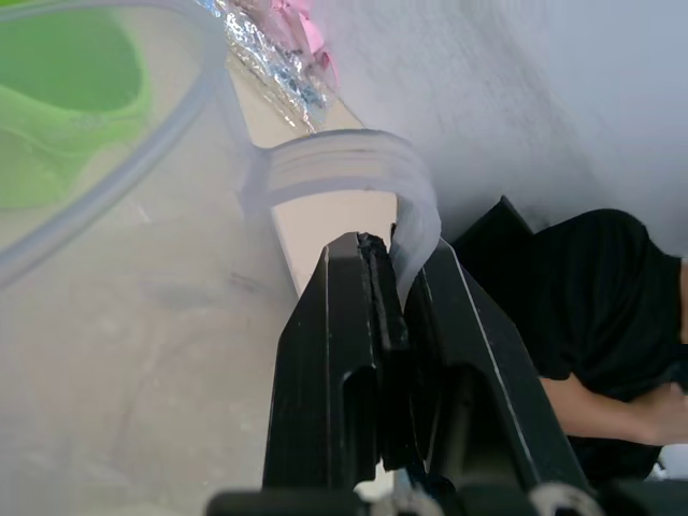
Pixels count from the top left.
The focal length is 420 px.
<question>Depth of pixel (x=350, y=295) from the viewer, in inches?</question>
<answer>About 2.5in</answer>
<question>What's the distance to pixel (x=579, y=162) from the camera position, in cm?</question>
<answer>About 75.7cm</answer>
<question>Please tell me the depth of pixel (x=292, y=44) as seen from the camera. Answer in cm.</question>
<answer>About 55.7cm</answer>
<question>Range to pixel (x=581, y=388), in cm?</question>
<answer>About 78.5cm</answer>
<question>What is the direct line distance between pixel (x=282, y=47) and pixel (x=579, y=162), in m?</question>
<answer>About 0.561m</answer>
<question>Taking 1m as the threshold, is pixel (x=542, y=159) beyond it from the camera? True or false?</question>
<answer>False</answer>
